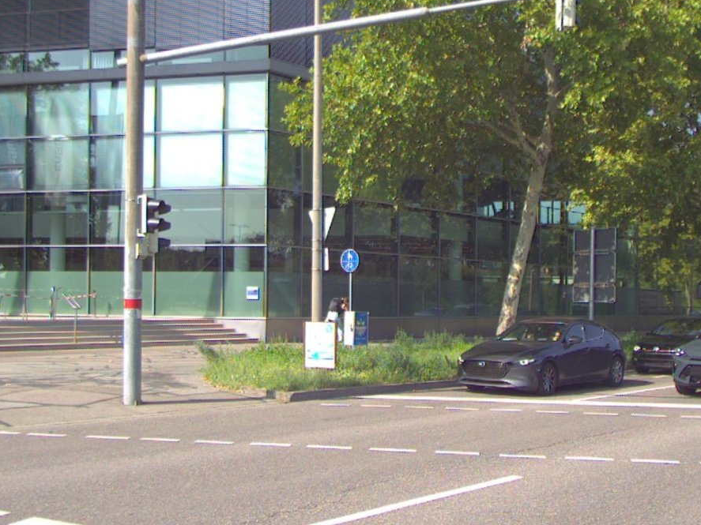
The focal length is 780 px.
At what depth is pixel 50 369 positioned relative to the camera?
15.3m

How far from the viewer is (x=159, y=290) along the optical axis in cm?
4000

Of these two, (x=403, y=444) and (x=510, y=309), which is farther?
(x=510, y=309)

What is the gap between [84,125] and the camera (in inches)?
1122

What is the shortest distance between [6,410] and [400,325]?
13133mm

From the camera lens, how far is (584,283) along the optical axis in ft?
82.2

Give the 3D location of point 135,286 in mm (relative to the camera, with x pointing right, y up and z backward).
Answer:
(-3416, -368, -12225)

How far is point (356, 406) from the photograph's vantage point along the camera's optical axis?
1177 cm

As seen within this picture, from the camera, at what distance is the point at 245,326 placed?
89.6 feet

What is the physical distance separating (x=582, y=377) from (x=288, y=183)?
47.1 ft

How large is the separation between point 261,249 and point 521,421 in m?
17.9

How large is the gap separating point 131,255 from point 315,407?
12.1 ft

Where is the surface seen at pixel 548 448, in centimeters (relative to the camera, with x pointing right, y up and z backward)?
(214, -195, -845)

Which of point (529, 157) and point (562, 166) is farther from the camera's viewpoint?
point (562, 166)

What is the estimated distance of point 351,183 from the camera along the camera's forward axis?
21.7m

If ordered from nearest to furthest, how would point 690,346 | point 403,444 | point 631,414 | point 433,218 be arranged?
point 403,444 → point 631,414 → point 690,346 → point 433,218

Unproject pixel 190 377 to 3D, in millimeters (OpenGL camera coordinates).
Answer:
(-3125, -2154, -14958)

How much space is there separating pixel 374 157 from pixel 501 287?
5.38 meters

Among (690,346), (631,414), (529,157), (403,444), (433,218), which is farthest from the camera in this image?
(433,218)

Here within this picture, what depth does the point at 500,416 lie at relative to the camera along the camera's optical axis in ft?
36.0

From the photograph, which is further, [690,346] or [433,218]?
[433,218]

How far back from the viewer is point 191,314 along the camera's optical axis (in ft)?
88.0

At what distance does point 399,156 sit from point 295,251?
7849 mm
